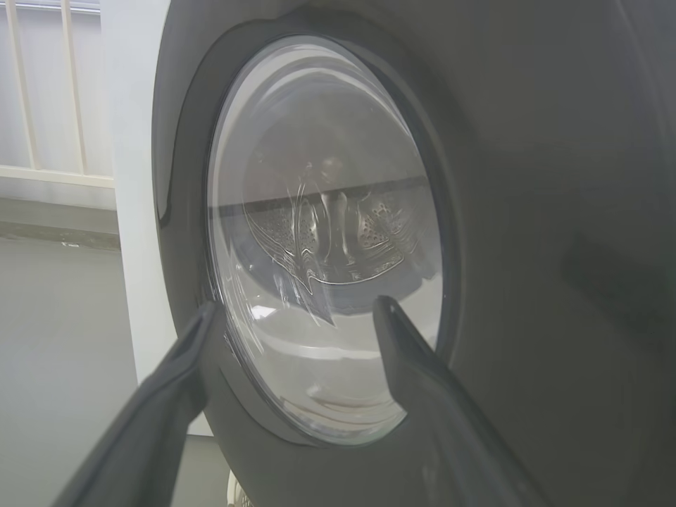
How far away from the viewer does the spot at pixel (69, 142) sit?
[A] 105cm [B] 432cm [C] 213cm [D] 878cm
[A] 105cm

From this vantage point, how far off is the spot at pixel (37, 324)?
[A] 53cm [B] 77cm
[B] 77cm

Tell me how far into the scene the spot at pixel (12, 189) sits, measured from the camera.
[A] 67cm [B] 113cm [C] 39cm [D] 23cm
[B] 113cm

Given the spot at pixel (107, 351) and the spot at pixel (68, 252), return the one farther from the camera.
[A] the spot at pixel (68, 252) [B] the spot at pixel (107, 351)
[A] the spot at pixel (68, 252)

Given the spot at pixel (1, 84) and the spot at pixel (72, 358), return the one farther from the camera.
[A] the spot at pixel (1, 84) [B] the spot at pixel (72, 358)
[A] the spot at pixel (1, 84)

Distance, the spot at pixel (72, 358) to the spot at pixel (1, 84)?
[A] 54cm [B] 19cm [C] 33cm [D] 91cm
[D] 91cm

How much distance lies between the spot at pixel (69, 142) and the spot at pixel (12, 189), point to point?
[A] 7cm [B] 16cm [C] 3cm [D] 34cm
[D] 34cm

